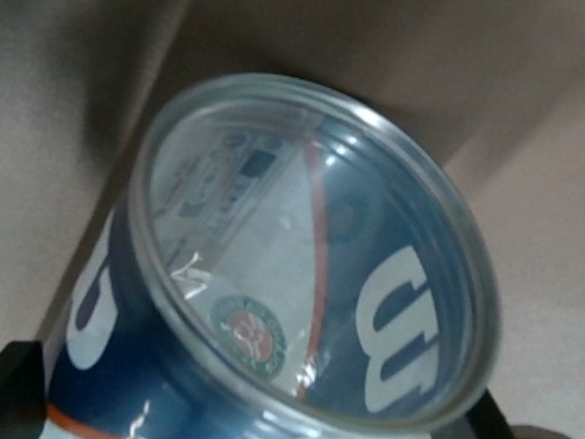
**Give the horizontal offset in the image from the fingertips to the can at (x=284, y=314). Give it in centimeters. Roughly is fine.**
right 1

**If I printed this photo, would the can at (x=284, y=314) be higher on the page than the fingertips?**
yes

